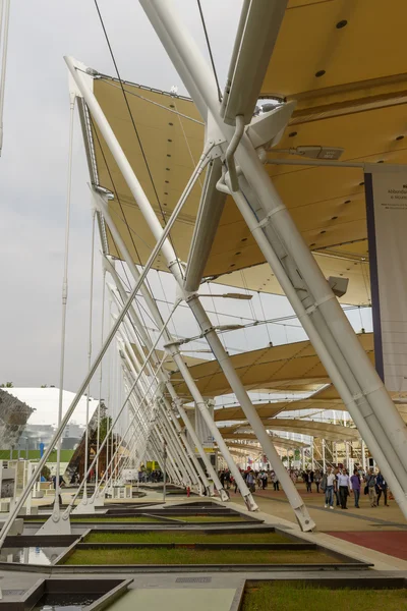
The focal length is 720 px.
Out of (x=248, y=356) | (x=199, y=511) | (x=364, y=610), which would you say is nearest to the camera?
(x=364, y=610)

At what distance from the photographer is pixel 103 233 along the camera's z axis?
3597cm

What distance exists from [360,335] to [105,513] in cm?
1610

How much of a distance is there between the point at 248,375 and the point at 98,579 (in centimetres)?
3402

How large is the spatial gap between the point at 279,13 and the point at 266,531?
1248 centimetres

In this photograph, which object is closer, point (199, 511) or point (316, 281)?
point (316, 281)

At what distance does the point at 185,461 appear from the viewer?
149 feet

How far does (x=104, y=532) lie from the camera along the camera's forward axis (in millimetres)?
16969

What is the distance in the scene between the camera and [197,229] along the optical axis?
15.3m

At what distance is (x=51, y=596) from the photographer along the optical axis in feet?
29.7

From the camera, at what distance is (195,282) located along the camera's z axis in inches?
790

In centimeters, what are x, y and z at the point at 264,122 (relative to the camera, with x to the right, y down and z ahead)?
(85, -255, 1007)

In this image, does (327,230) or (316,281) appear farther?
(327,230)

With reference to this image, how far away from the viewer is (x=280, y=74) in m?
9.66

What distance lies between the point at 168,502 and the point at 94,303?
119 ft

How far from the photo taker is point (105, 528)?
1748cm

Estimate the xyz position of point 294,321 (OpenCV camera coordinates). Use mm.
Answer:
(4643, 804, 36781)

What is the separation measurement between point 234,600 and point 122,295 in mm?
29431

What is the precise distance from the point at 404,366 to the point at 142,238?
78.2 ft

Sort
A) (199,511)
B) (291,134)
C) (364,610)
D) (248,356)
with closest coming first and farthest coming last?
(364,610) → (291,134) → (199,511) → (248,356)

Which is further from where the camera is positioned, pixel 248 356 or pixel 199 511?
pixel 248 356

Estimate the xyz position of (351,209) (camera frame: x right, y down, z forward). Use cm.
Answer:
(348, -226, 1697)

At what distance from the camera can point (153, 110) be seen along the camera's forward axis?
2028 cm
